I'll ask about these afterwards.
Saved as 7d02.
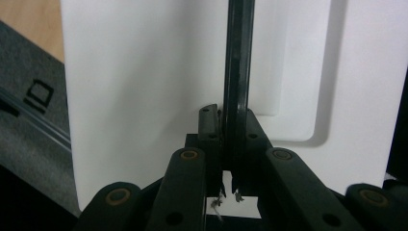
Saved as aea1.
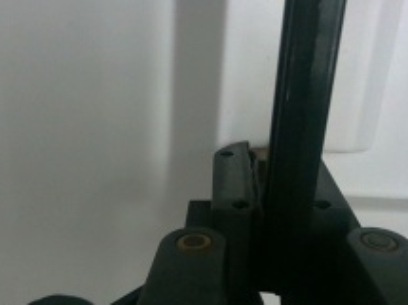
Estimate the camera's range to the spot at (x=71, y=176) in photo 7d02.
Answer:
roughly 1127 millimeters
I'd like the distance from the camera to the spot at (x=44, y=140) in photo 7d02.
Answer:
roughly 1102 millimeters
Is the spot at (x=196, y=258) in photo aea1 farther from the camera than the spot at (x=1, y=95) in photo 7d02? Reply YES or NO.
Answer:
NO
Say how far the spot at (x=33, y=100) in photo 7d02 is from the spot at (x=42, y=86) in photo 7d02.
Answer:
roughly 96 millimeters
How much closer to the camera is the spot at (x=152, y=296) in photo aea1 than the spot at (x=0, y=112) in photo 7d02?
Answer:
1035 millimeters
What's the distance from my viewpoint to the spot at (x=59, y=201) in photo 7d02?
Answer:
roughly 1169 millimeters
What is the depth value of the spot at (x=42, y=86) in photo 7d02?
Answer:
roughly 1042 millimeters
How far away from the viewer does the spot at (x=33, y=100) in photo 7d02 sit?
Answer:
roughly 1063 millimeters
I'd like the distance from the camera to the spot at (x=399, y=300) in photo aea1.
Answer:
roughly 58 millimeters
